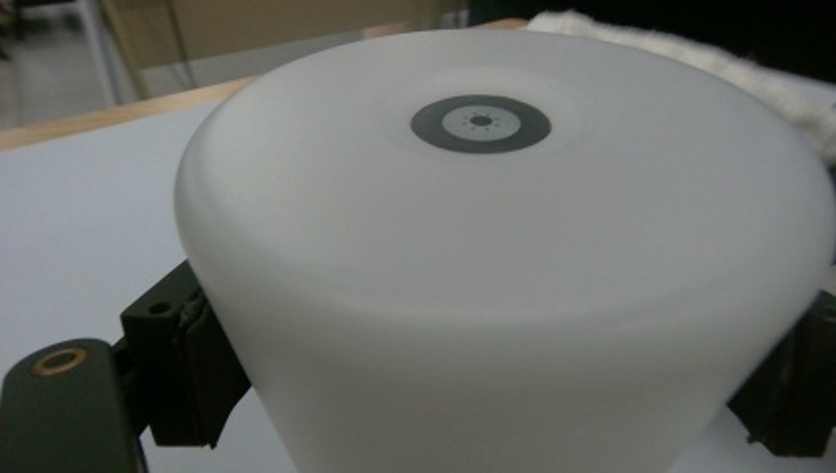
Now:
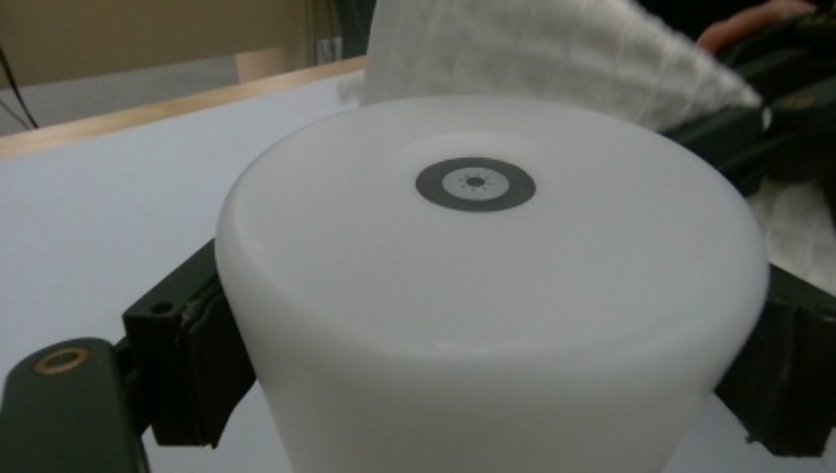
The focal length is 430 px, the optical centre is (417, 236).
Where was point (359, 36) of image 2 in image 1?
[486, 7]
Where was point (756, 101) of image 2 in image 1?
out of view
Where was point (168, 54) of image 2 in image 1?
[305, 29]
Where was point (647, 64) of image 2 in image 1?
out of view
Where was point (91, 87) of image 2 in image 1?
[241, 60]
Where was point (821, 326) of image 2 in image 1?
on the gripper
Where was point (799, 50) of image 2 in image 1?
out of view
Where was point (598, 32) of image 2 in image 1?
out of view
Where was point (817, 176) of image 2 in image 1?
out of view
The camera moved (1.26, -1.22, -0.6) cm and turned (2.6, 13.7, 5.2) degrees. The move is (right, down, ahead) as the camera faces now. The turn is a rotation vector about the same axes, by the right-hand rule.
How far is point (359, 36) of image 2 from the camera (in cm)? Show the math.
In image 1: (486, 7)
Lens distortion: small
With the camera's turn undone = (486, 7) rotated by (-2.6, -13.7, -5.2) degrees = (363, 32)
Shift in x = 363 - 359 = 4 px, too small to triangulate
Estimated depth ≈ 135.8 cm
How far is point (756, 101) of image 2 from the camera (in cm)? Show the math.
In image 1: out of view, so can't triangulate
Estimated depth ≈ 11.1 cm
